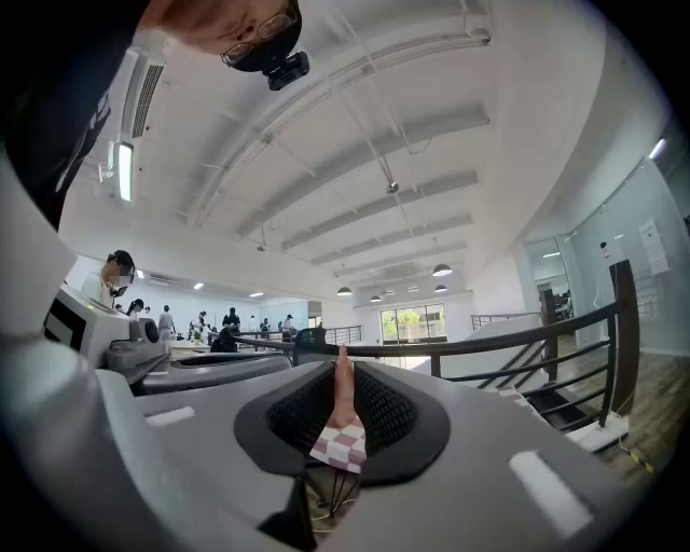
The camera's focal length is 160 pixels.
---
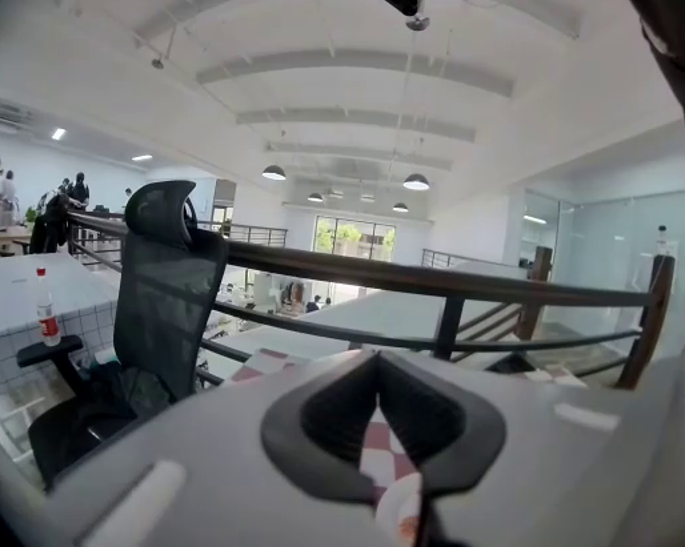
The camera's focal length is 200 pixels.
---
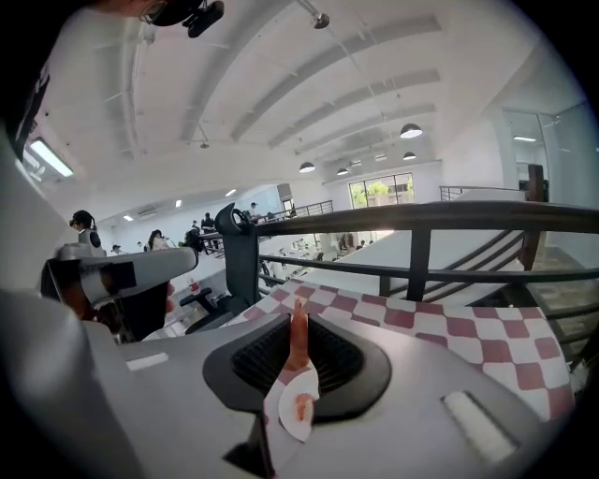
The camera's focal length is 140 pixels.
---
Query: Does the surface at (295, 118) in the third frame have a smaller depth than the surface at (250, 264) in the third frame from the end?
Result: Yep
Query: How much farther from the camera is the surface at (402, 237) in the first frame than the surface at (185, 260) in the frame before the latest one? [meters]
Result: 4.08 metres
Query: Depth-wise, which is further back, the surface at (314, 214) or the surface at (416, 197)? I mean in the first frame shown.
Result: The surface at (314, 214)
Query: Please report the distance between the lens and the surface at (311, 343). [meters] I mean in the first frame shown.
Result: 1.16 metres
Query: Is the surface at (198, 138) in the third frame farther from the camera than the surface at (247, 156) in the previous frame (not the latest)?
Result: Nope
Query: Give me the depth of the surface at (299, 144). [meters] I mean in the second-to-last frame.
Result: 4.85 metres
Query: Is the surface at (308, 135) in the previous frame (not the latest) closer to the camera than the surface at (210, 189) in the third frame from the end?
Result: Nope
